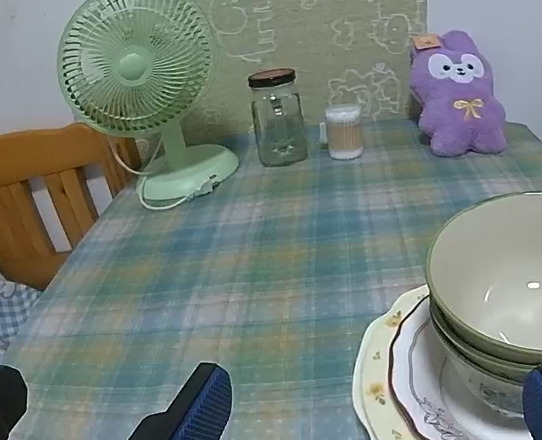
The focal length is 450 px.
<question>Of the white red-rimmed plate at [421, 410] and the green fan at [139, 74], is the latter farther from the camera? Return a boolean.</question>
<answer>true</answer>
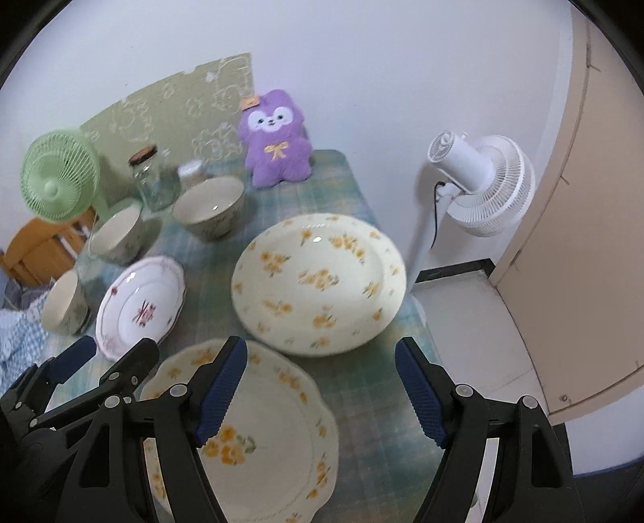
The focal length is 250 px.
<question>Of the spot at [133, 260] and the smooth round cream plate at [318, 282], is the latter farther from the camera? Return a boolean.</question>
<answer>false</answer>
